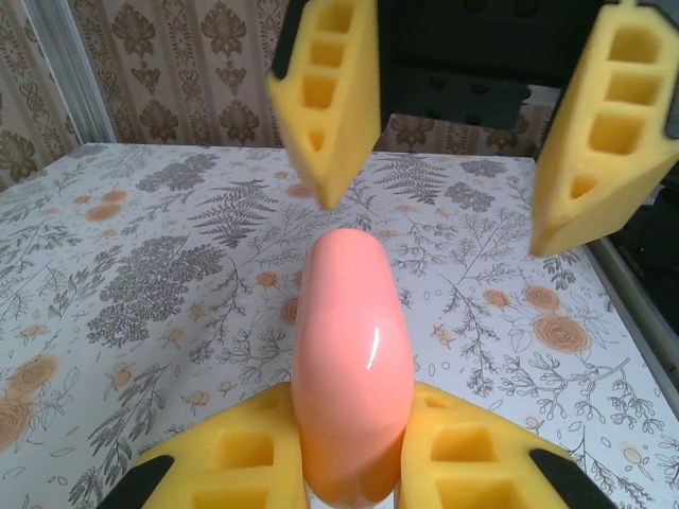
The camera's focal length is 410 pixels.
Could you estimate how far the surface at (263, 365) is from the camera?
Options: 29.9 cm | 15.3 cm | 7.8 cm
29.9 cm
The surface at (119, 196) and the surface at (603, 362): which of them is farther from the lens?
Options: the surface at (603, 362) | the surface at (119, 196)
the surface at (119, 196)
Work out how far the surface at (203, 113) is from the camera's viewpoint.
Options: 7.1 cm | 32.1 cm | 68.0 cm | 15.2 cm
68.0 cm
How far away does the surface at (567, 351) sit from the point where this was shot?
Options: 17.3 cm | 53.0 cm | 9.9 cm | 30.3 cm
30.3 cm
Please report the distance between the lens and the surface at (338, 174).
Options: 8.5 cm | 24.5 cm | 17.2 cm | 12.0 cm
12.0 cm
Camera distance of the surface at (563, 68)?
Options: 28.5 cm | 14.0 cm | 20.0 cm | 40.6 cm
14.0 cm
